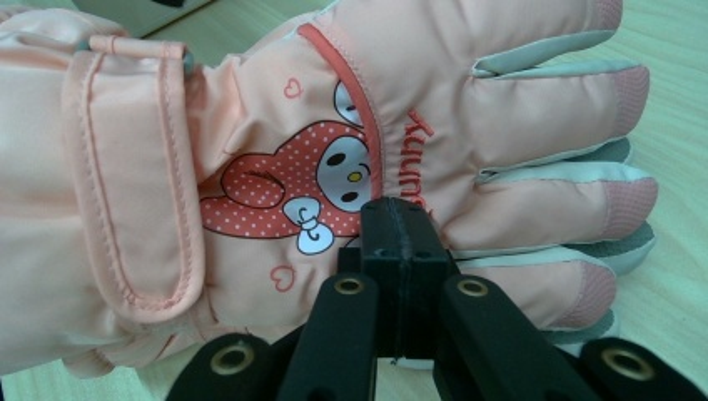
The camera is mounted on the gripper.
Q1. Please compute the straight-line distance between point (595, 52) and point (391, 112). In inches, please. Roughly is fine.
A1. About 7 inches.

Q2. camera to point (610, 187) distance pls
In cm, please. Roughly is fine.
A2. About 10 centimetres.

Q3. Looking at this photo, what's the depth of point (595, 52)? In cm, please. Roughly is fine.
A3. About 20 centimetres.

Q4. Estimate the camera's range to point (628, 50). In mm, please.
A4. About 197 millimetres.

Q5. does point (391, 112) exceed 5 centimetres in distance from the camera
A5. Yes.

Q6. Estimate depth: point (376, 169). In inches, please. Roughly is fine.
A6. About 4 inches.

